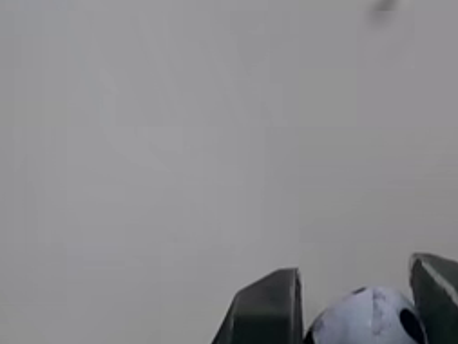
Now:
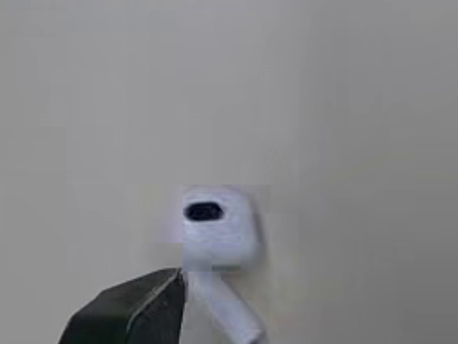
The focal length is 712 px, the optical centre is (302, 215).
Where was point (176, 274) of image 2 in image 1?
on the gripper
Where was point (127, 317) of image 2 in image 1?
on the gripper
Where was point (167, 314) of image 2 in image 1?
on the gripper
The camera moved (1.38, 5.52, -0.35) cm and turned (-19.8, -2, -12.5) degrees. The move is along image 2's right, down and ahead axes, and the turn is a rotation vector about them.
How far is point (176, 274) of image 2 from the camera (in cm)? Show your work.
Match in image 1: it moves with the camera, so can't triangulate
Estimated depth ≈ 11.1 cm
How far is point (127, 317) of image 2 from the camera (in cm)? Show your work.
Match in image 1: it moves with the camera, so can't triangulate
Estimated depth ≈ 7.7 cm
